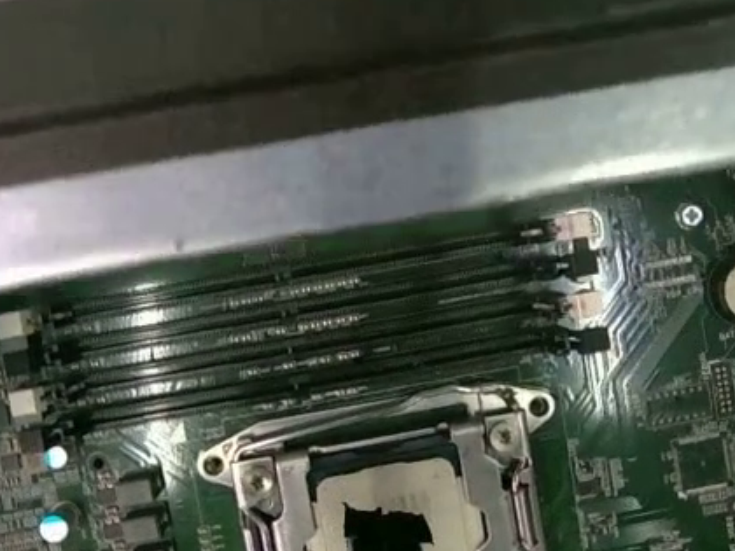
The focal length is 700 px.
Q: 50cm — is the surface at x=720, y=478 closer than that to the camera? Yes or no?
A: Yes.
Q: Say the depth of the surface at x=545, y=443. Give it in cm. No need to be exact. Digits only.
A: 20
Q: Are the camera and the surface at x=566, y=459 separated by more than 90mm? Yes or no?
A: Yes.
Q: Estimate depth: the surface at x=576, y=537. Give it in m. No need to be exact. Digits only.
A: 0.21
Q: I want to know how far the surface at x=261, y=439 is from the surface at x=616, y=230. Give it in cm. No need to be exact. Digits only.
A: 12
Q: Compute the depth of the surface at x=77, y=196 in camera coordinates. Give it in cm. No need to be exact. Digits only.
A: 5
